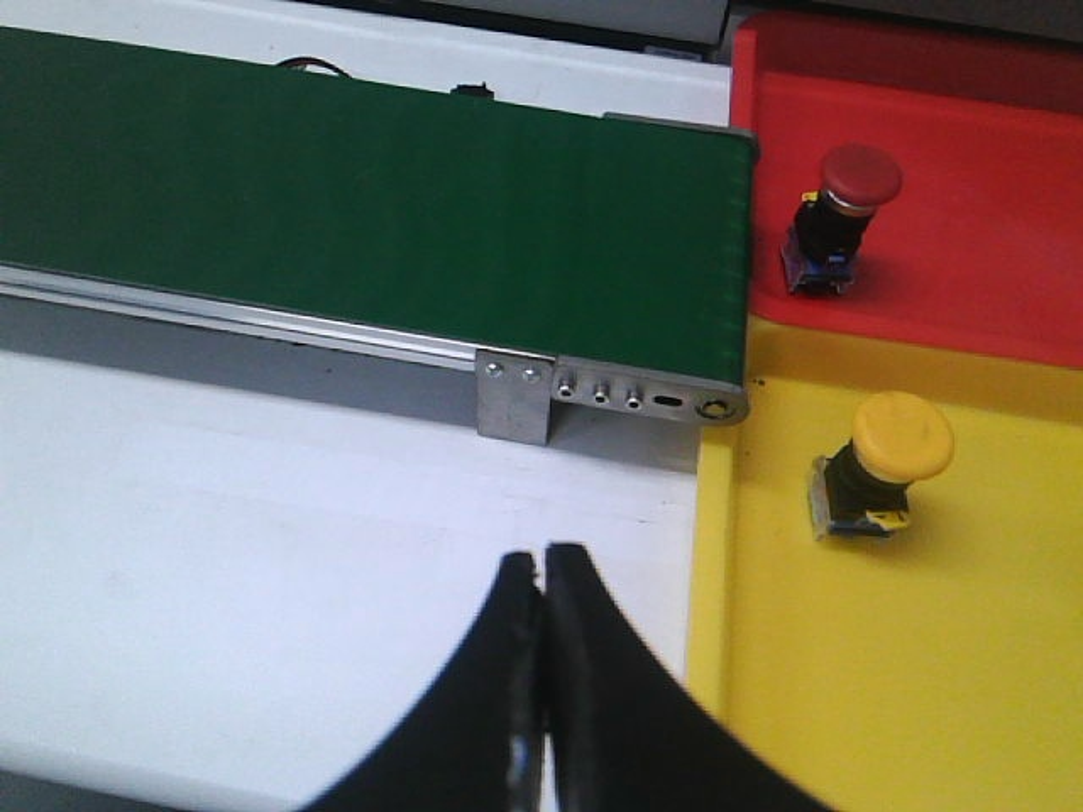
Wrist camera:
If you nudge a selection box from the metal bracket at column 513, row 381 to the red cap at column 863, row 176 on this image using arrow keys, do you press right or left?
Right
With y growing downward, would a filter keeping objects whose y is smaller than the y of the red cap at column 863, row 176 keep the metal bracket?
No
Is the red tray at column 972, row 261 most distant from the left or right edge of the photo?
Left
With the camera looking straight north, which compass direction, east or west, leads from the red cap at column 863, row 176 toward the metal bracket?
West
